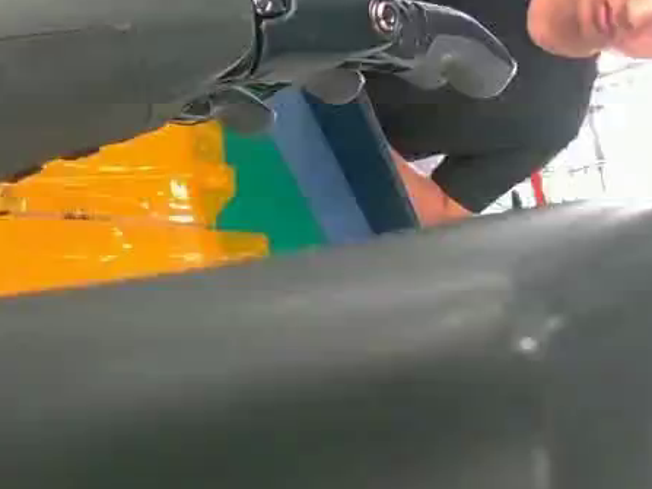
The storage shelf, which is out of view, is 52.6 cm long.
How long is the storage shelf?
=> The storage shelf is 52.6 cm long.
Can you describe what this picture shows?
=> Dark robotic gripper parts fill much of the view, with shiny orange-yellow packages, a green surface, a blue box-like object and a person in dark clothing behind them.
What is the depth value of the point at <102, 209>? Tell me briefly.
=> Roughly 44.0cm.
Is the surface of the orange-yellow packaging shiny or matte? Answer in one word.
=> Shiny
